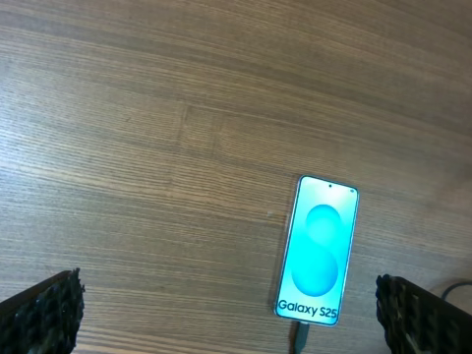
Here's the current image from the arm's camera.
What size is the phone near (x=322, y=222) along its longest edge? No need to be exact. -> about 6 inches
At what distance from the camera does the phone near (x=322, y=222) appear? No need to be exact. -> about 13 inches
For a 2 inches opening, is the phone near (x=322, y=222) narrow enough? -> no
